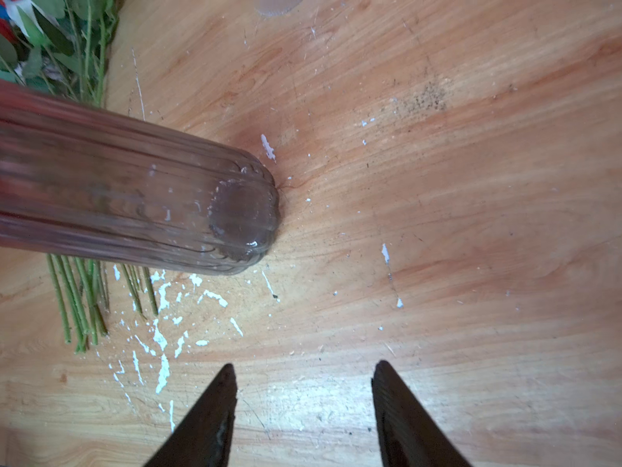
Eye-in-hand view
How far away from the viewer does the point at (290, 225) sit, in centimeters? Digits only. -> 22.6
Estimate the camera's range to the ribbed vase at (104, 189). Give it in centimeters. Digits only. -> 11.9
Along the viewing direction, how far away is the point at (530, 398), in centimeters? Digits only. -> 15.1
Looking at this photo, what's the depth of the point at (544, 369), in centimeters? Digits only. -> 14.9
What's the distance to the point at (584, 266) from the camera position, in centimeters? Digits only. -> 14.5
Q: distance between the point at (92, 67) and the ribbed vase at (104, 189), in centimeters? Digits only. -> 39.9
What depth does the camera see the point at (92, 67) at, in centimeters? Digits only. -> 37.2
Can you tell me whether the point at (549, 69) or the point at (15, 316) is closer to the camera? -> point at (549, 69)
